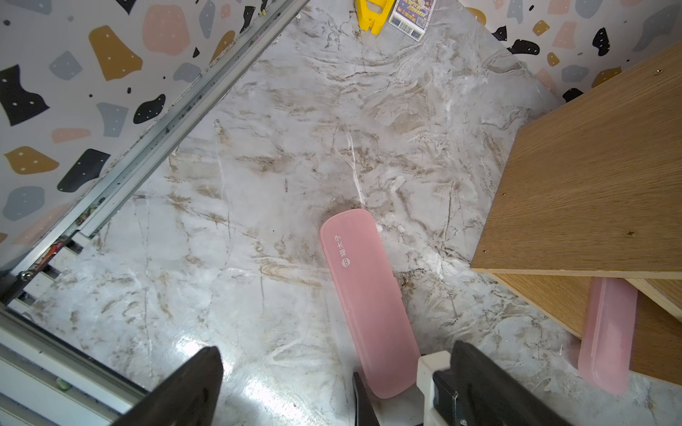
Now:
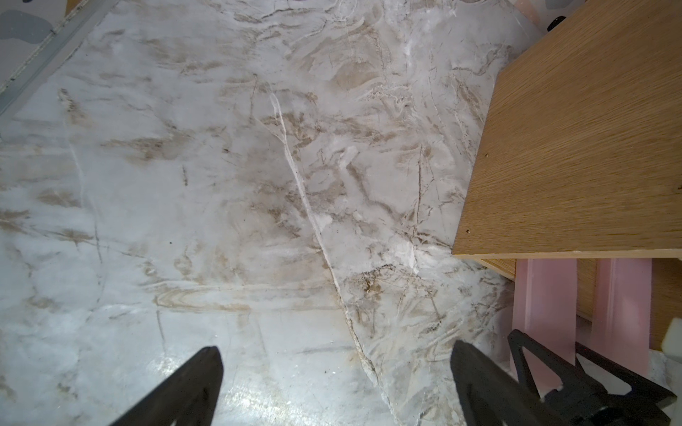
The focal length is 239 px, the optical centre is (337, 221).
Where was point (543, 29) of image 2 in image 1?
[558, 96]
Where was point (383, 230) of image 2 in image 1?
[419, 241]
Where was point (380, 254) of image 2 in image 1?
[415, 259]
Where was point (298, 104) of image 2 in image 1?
[365, 142]
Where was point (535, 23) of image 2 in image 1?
[552, 91]
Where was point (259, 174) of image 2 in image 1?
[334, 189]
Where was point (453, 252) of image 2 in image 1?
[471, 266]
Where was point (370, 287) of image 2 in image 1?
[406, 283]
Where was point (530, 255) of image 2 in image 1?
[531, 271]
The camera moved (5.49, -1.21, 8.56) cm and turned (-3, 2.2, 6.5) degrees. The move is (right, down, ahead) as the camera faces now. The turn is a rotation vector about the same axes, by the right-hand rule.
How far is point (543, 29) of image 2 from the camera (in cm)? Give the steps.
Same point in image 1: (558, 96)
Lens distortion: small, but non-square pixels can throw off triangulation
Depth ≈ 38.9 cm
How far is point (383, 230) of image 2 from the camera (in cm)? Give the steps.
Same point in image 1: (419, 241)
Lens distortion: small
With the camera's turn undone = (419, 241) rotated by (3, -2.2, -6.5) degrees = (410, 220)
Shift in x = 410 - 383 = 27 px
Pixels from centre = 410 - 337 = 73 px
Depth = (focal length · move right - pixels from centre · move ahead) / shift = (239 · 5.49 - 73 · 8.56) / 27 = (1312.11 - 624.88) / 27 = 687.23 / 27 = 25.5 cm
